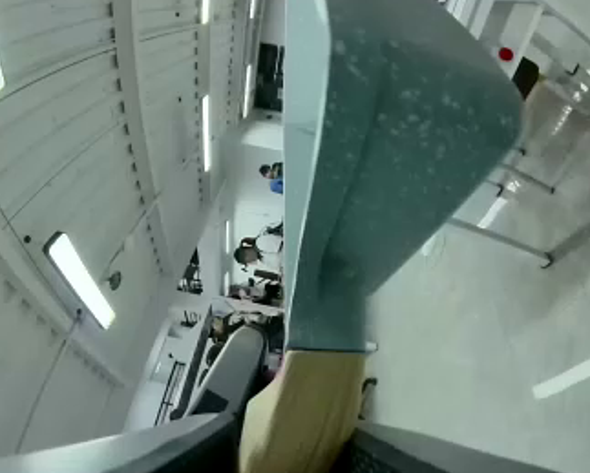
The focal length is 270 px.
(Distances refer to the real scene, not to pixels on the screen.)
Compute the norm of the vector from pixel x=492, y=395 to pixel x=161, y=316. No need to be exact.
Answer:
My estimate is 419 centimetres.
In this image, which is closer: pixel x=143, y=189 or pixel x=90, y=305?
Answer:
I'd say pixel x=90, y=305.
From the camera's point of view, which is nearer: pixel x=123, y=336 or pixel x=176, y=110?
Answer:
Looks like pixel x=123, y=336.
